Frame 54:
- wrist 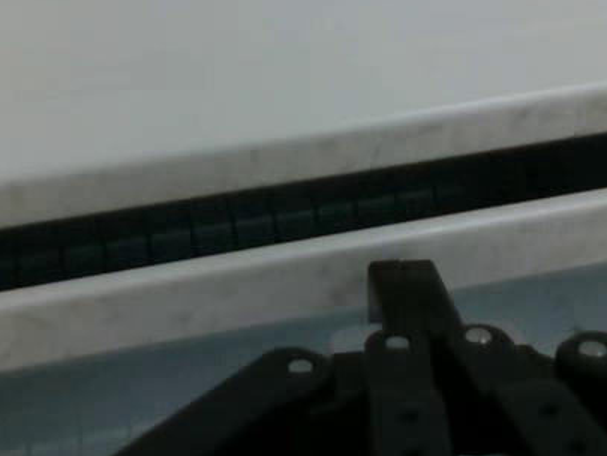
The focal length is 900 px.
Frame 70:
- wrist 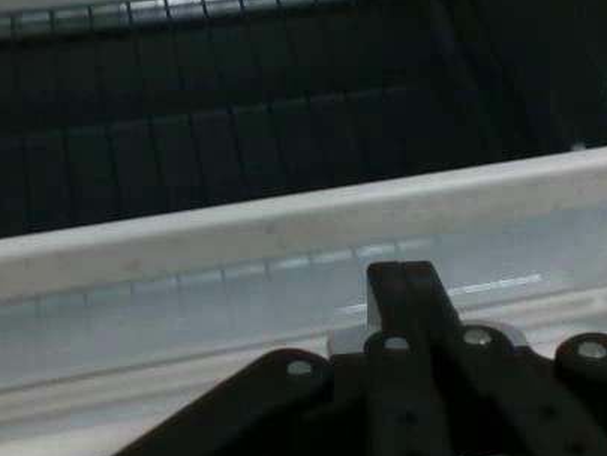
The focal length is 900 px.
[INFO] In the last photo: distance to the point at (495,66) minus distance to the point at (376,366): 42.4 centimeters
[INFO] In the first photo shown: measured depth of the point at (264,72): 20.4 centimeters
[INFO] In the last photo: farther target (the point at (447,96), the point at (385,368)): the point at (447,96)
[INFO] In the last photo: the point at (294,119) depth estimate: 56.3 centimeters
